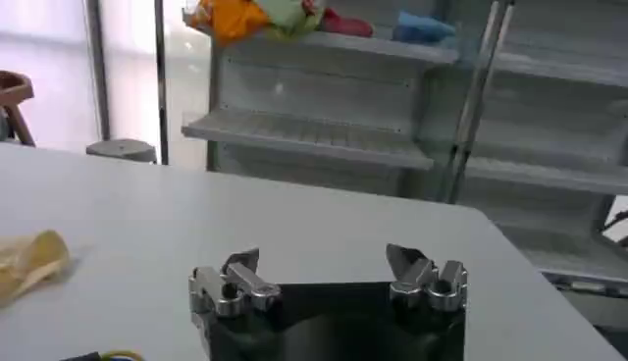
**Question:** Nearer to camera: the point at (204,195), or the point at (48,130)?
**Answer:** point at (204,195)

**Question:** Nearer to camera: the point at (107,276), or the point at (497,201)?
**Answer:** point at (107,276)

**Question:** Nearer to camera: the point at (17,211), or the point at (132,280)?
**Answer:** point at (132,280)

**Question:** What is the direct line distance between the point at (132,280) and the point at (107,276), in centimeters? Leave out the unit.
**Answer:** 2.7

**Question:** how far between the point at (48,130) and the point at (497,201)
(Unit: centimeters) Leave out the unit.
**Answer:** 240.7

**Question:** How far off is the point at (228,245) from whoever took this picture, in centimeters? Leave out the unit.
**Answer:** 40.5

